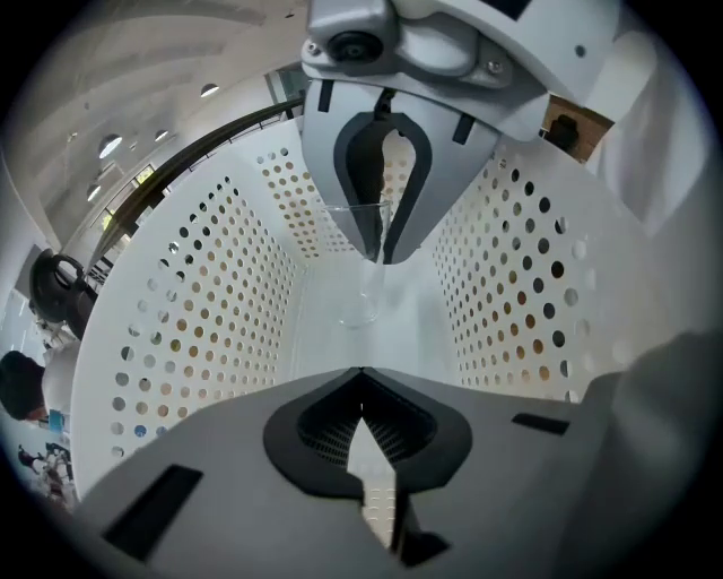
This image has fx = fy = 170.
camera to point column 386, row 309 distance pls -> About 10.1 in from the camera.
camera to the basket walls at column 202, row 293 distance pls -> About 4.9 in from the camera.
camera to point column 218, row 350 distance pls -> About 5.3 in from the camera.
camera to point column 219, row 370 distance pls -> About 5.1 in from the camera.
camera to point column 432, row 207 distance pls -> About 3.0 in from the camera.
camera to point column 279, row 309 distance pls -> About 9.7 in from the camera.
